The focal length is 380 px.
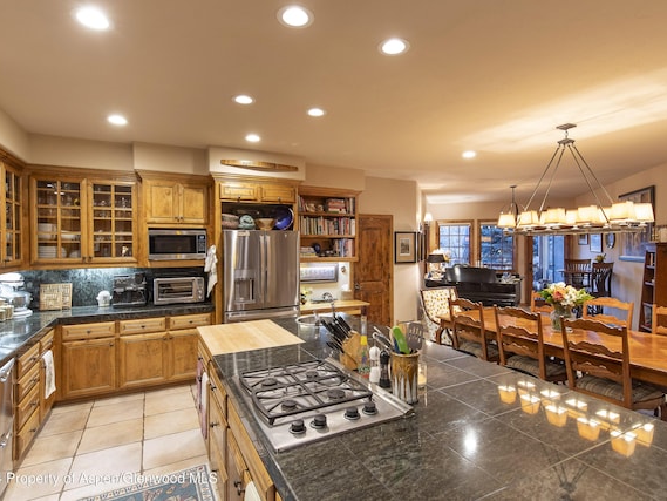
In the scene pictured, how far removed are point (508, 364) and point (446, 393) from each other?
2.13m

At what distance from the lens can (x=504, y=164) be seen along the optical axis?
5.27 m

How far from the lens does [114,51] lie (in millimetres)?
2166

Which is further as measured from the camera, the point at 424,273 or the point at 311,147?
the point at 424,273

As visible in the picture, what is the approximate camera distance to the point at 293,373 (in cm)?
182

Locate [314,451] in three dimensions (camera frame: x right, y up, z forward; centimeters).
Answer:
(-6, -62, 117)

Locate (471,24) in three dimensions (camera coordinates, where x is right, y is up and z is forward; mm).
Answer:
(702, 1149, 1903)

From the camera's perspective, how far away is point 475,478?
1.03 meters

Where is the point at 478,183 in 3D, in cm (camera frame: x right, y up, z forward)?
(270, 124, 696)

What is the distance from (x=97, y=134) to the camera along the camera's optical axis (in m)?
3.76

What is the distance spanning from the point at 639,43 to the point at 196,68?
2.59 m

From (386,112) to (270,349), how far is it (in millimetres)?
2136

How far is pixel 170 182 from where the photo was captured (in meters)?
4.23

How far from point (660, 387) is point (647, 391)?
148 mm

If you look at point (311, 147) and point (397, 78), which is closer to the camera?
point (397, 78)

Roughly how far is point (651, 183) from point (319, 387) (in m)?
6.27

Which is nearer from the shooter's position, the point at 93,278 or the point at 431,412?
the point at 431,412

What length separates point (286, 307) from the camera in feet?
14.8

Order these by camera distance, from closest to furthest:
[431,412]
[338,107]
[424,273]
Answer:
[431,412]
[338,107]
[424,273]

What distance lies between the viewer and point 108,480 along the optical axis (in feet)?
8.46

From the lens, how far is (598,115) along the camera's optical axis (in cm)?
322

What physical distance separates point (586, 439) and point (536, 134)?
133 inches

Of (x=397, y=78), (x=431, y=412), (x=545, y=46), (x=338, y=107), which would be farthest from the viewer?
(x=338, y=107)
